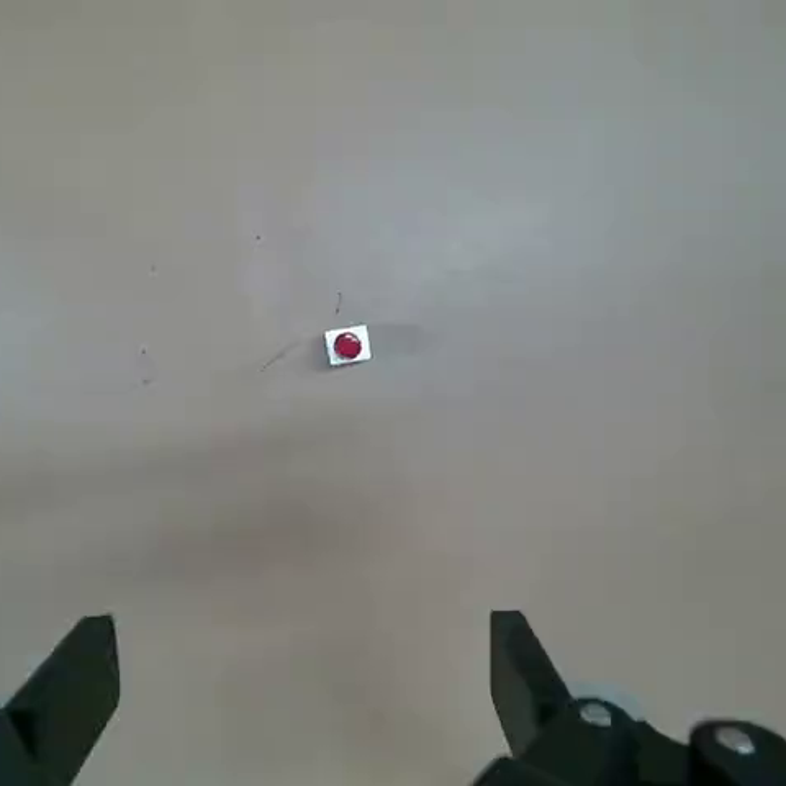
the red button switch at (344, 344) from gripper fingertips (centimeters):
43
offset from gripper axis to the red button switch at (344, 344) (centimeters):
right: 1 and up: 5
